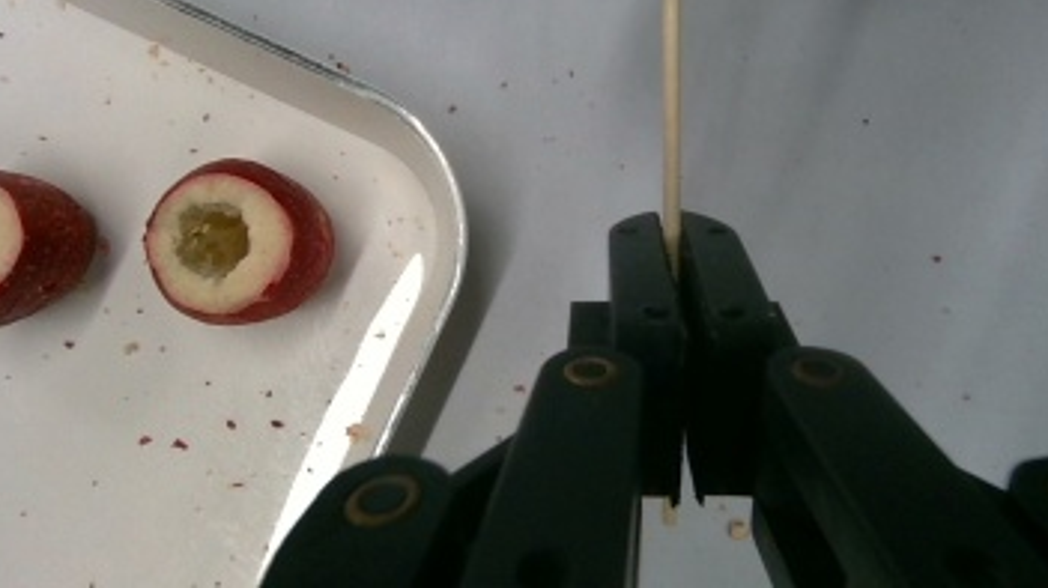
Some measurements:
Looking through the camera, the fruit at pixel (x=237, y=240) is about 4.7 inches away.
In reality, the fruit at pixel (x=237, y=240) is 1.2 inches wide.
